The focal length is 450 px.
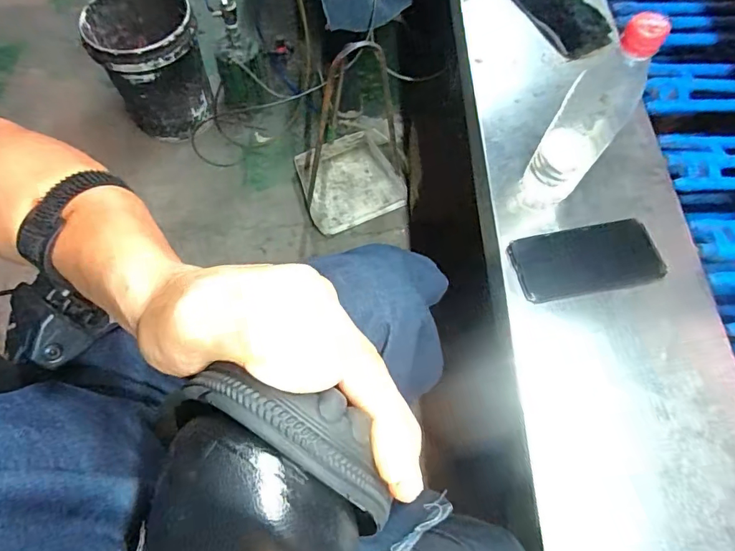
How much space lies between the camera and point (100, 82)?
1799 mm

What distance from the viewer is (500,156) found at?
631 millimetres

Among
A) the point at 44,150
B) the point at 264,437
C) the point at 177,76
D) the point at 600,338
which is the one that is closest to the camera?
the point at 264,437

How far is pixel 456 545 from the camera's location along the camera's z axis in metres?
0.41

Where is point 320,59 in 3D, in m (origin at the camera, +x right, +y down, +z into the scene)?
(-0.175, -0.790, 1.647)

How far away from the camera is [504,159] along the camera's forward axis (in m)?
0.63

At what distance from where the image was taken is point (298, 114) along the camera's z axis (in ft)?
5.53

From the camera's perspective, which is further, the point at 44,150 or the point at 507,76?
the point at 507,76

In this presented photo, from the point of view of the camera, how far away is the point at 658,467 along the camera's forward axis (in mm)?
472

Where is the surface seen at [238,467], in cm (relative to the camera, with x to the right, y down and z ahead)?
(-4.2, 6.2, 14.3)

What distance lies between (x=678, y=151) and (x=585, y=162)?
283 mm

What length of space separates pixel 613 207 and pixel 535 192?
10.0 centimetres

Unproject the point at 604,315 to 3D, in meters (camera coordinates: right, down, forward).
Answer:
(0.267, 0.046, 0.536)

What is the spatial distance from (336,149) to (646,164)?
3.793 ft

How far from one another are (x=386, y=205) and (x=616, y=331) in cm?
110.4

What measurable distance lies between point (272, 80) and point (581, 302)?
1573mm

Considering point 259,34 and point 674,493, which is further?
point 259,34

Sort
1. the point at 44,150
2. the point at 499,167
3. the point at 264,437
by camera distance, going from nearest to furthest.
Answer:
1. the point at 264,437
2. the point at 44,150
3. the point at 499,167

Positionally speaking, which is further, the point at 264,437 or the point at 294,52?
the point at 294,52

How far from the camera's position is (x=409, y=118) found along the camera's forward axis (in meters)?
1.50

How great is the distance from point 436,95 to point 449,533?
1305mm

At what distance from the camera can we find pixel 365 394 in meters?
0.16

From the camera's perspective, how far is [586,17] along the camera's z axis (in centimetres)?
75.1
